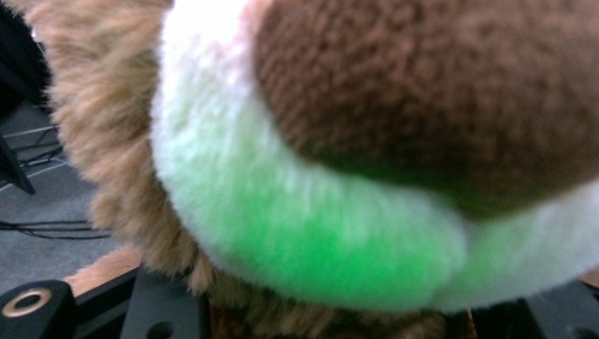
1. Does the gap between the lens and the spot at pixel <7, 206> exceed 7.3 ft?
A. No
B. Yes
A. No
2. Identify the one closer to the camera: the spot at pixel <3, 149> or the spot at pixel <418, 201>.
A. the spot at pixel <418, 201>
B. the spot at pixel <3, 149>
A. the spot at pixel <418, 201>
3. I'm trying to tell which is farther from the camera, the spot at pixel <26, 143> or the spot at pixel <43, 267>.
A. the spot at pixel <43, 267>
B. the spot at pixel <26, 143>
B. the spot at pixel <26, 143>
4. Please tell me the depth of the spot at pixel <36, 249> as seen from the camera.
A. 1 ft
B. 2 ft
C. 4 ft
C. 4 ft
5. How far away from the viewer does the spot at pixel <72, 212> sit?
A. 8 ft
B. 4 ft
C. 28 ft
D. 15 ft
B. 4 ft
